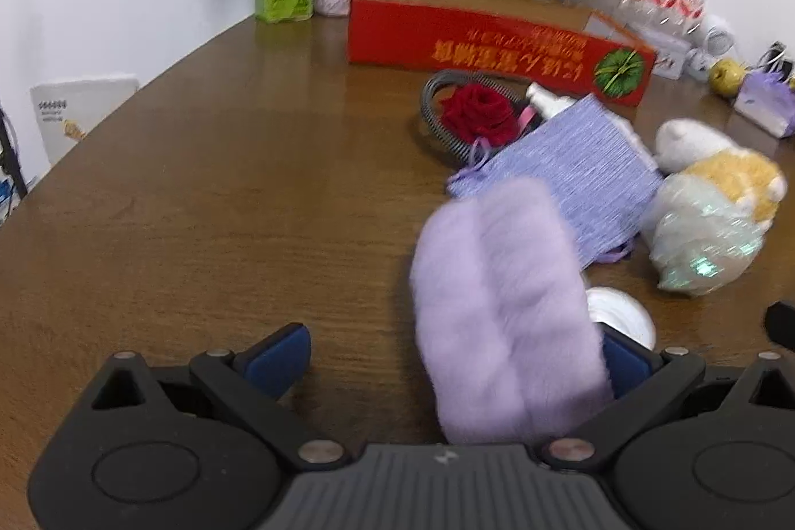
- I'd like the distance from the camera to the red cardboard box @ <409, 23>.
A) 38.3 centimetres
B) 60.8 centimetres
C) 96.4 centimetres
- A
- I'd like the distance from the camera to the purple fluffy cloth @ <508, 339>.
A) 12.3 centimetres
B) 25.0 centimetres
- A
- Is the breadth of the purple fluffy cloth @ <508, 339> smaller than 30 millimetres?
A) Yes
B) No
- B
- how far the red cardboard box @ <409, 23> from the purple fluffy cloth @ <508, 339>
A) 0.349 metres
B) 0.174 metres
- A
